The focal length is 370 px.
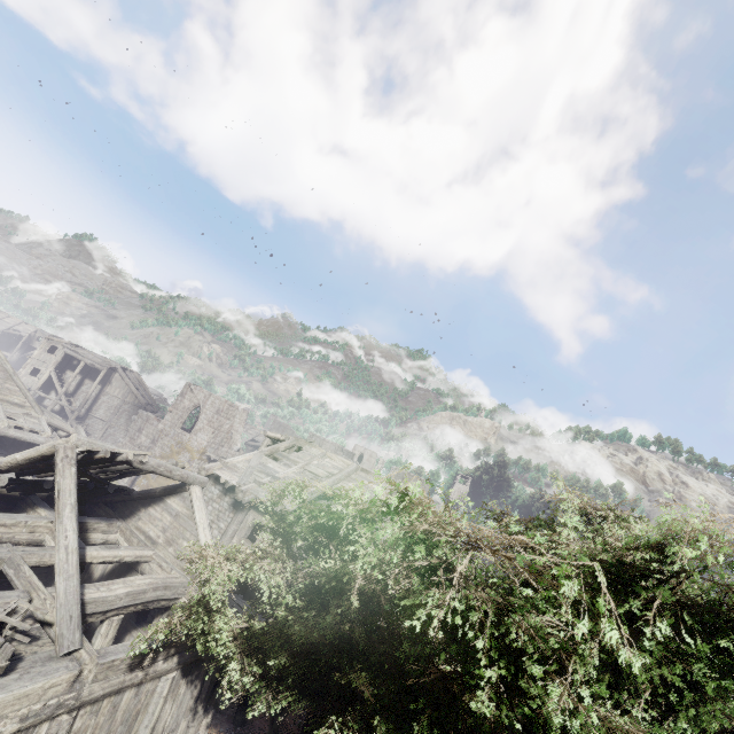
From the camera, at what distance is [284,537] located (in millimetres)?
10195

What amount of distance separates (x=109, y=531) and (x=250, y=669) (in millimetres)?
9765

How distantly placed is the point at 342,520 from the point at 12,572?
8.58 metres

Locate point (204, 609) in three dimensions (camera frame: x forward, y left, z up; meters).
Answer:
(7.72, 3.41, -5.10)

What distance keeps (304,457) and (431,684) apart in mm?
16687

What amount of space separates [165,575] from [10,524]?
4.75m

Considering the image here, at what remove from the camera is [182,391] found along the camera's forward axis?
36.2 metres

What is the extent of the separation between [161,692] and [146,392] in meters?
45.5

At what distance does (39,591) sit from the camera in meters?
8.78

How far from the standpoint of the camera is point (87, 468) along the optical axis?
12.3 metres

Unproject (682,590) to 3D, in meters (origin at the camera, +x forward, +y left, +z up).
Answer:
(5.43, -4.67, -3.30)

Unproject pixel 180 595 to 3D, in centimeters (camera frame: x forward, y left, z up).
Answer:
(1182, 600, -737)

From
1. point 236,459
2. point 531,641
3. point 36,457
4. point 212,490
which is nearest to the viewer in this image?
point 531,641

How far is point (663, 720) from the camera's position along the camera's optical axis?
3.70m

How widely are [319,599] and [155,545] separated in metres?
9.04

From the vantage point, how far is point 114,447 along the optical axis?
11.4 m

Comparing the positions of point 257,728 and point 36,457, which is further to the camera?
point 257,728

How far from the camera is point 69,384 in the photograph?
131ft

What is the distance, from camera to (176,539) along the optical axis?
1321 centimetres

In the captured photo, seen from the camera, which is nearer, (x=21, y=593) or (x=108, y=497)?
(x=21, y=593)

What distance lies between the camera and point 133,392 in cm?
4331

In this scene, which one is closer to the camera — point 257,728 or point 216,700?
point 216,700

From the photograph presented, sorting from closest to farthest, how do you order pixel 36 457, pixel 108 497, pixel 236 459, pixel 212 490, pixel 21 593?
pixel 21 593 < pixel 36 457 < pixel 108 497 < pixel 212 490 < pixel 236 459
